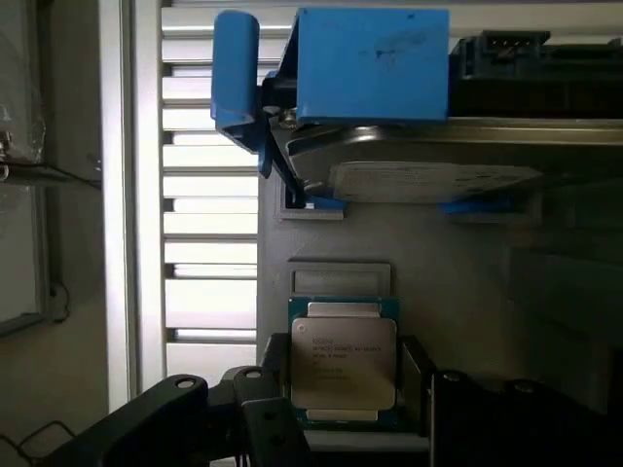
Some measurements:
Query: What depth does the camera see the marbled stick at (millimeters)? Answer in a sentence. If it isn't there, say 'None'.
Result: None
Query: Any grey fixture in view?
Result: yes
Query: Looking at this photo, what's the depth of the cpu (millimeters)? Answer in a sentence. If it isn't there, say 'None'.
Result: That's 137 millimetres.
